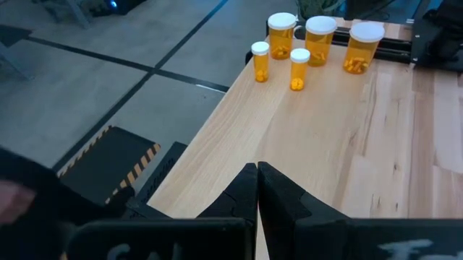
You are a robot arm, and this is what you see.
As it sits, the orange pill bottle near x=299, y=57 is 6.1 centimeters tall.
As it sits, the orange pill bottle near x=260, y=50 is 6.2 centimeters tall.
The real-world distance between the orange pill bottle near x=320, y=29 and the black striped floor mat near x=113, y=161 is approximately 154.3 centimeters.
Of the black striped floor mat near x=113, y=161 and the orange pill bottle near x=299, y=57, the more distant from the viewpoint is the black striped floor mat.
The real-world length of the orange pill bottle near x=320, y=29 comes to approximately 7.6 centimeters.
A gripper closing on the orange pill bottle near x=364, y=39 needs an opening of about 4.2 centimeters.
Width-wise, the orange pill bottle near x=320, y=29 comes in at 3.9 centimeters.
